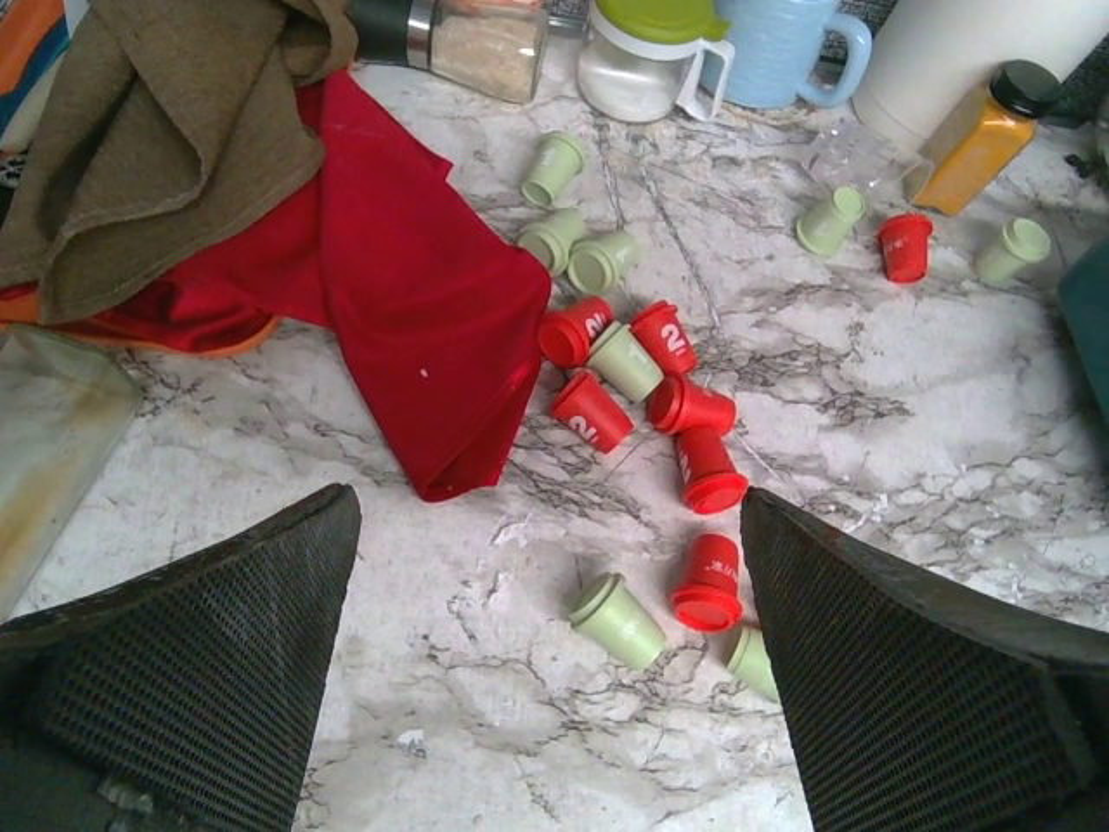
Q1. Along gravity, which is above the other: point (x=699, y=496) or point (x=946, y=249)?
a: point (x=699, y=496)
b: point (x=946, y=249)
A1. a

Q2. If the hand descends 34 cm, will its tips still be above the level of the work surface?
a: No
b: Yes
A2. a

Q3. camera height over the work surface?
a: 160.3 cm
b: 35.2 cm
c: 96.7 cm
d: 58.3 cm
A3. b

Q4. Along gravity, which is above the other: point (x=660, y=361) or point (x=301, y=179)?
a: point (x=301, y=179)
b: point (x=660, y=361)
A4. a

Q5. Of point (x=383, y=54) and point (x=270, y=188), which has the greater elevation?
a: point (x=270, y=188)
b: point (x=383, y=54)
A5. a

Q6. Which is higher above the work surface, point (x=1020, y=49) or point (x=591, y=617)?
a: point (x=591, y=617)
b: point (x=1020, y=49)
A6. b

